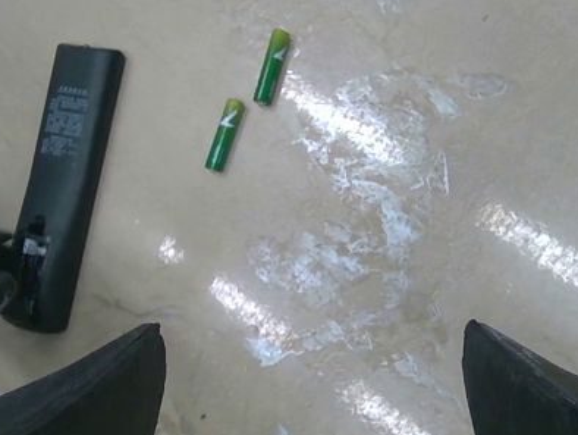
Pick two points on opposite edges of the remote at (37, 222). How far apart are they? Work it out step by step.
True size ≈ 18.0 cm
Endpoints: (15, 326), (77, 46)
Size in the image = √((77 - 15)² + (326 - 46)²) = 287 px
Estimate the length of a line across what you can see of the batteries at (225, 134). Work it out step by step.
True size ≈ 4.4 cm
Endpoints: (213, 169), (238, 98)
Size in the image = √((238 - 213)² + (169 - 98)²) = 75 px
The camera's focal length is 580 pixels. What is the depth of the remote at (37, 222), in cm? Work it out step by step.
Depth = focal length × true size / size in the image = 580 × 18.0 / 287 = 36.4 cm
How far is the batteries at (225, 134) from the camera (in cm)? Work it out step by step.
Depth = focal length × true size / size in the image = 580 × 4.4 / 75 = 34.0 cm
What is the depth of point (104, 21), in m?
0.37
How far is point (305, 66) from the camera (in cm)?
33.5
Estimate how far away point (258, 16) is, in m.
0.34
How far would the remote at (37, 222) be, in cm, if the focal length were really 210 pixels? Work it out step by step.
Depth = focal length × true size / size in the image = 210 × 18.0 / 287 = 13.2 cm
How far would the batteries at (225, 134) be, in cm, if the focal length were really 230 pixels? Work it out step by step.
Depth = focal length × true size / size in the image = 230 × 4.4 / 75 = 13.5 cm
